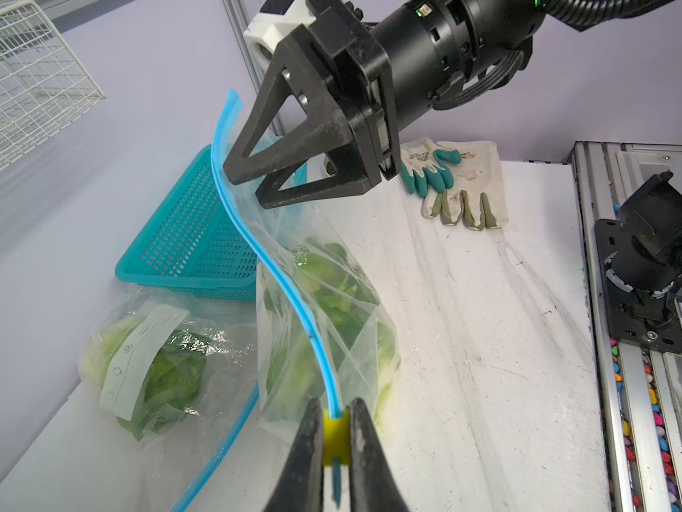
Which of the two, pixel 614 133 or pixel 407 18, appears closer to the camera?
pixel 407 18

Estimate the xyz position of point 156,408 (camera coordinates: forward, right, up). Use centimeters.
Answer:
(35.3, -22.6, -17.5)

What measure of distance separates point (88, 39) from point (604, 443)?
84.2 centimetres

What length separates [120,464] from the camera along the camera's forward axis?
0.39 metres

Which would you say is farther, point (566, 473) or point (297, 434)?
point (566, 473)

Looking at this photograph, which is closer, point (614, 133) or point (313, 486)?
point (313, 486)

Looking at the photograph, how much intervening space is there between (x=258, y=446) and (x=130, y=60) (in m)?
0.60

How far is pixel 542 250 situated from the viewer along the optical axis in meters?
0.47

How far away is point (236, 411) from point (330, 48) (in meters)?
0.42

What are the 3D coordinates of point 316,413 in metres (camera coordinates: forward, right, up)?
(0.086, -0.007, -0.044)

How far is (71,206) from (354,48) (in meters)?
0.52

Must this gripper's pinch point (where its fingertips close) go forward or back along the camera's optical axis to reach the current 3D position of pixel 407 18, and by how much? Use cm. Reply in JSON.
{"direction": "forward", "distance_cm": 6.1}

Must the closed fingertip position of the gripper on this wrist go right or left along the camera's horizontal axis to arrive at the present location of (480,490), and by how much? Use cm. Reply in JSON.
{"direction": "right", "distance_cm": 14.9}

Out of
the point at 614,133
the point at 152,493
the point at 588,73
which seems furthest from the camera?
the point at 614,133

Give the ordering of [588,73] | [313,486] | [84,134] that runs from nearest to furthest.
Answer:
[313,486] → [84,134] → [588,73]

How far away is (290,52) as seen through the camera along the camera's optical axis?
0.15 meters

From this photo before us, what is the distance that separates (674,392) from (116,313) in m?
0.81

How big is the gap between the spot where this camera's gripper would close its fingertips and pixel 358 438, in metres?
0.02

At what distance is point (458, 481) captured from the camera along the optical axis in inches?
12.45

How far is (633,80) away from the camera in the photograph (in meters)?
0.49

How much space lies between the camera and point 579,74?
0.51 meters

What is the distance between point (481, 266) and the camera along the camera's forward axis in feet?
1.53

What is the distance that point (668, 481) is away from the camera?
0.29 m

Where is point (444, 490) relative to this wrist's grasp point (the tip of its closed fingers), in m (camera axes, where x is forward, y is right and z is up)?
(0.218, 0.112, -0.188)

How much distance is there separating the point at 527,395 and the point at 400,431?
0.16m

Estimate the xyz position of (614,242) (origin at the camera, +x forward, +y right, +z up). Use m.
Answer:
(0.439, 0.421, 0.020)

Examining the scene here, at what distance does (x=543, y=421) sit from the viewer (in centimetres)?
33.4
